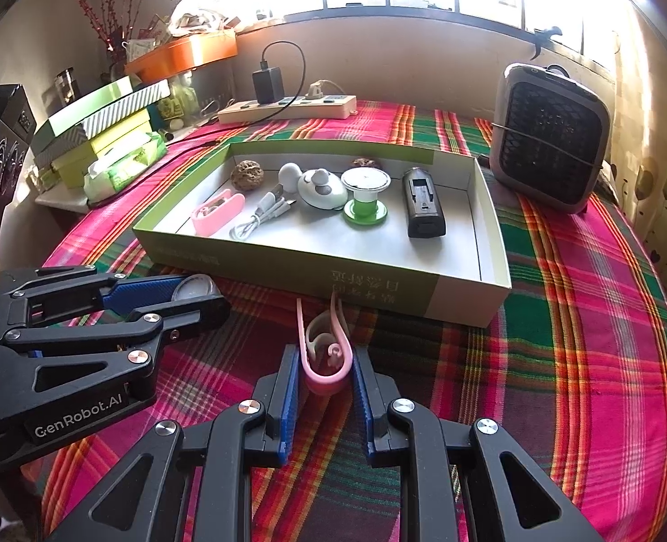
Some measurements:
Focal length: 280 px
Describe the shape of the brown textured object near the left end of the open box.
Round, like a ball
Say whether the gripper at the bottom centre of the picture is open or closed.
It is closed around a pink clip.
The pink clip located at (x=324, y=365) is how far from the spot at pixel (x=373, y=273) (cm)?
5
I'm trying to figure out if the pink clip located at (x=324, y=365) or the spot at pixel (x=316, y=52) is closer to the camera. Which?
pink clip located at (x=324, y=365)
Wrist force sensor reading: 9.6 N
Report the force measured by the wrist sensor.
The wrist sensor measures a force of 9.6 N.
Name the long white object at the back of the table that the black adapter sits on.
A power strip
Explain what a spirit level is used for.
A spirit level is used to check whether a surface is perfectly horizontal or vertical.
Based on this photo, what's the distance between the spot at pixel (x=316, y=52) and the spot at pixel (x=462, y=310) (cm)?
62
